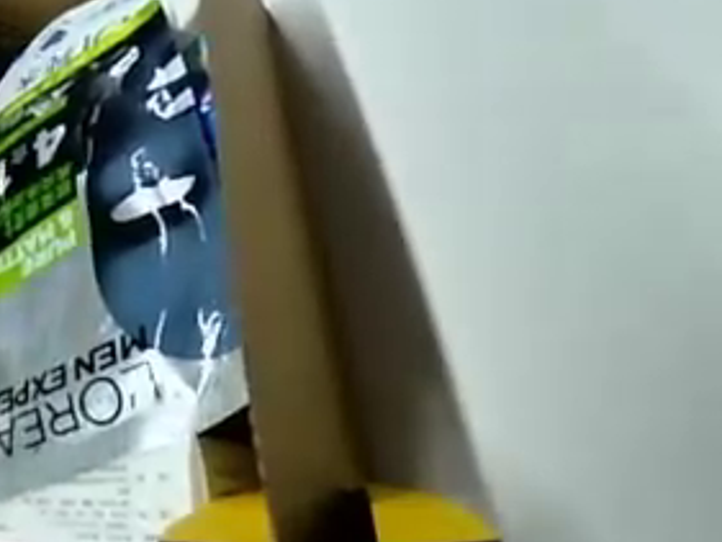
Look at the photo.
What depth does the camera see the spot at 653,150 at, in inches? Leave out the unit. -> 7.1
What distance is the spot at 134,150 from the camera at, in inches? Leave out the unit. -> 5.9
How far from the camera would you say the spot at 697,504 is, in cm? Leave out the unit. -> 13.0
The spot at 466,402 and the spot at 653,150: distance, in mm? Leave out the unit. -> 117
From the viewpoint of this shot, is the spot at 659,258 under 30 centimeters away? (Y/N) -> Y
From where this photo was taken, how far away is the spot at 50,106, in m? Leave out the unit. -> 0.173
